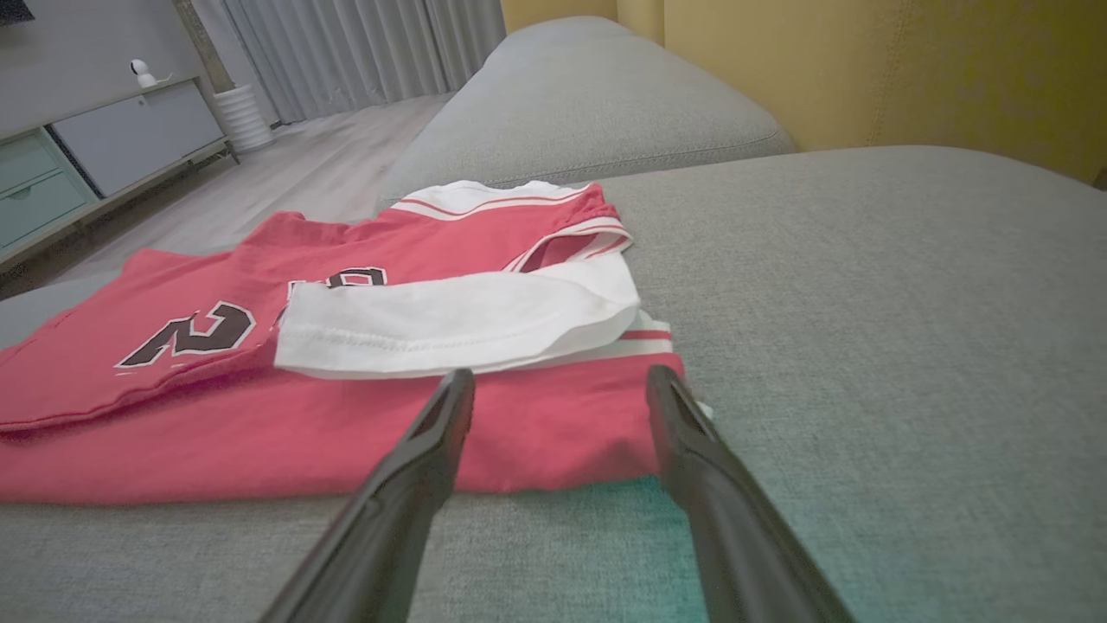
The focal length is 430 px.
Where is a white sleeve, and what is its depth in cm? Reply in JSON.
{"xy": [486, 321], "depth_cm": 16.5}
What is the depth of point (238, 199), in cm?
189.8
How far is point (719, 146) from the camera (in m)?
0.491
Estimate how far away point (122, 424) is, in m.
0.177
